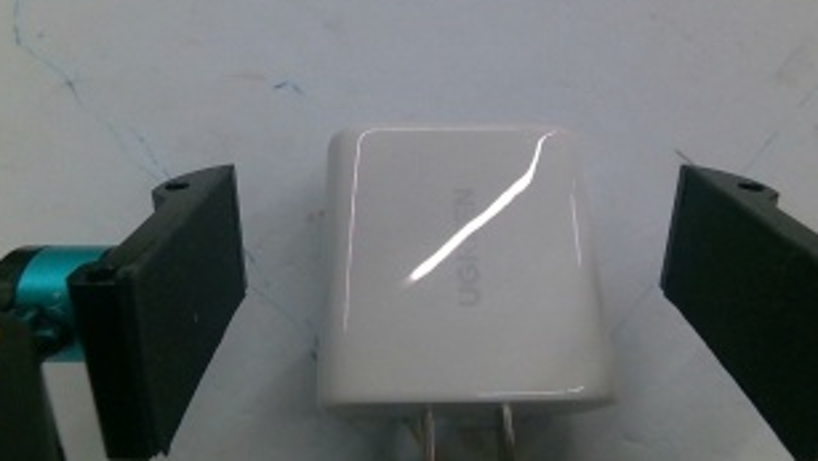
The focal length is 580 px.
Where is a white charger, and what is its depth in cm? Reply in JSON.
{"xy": [467, 334], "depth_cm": 8.9}
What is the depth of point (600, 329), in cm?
9.1
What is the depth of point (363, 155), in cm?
10.3
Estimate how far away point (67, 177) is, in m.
0.126
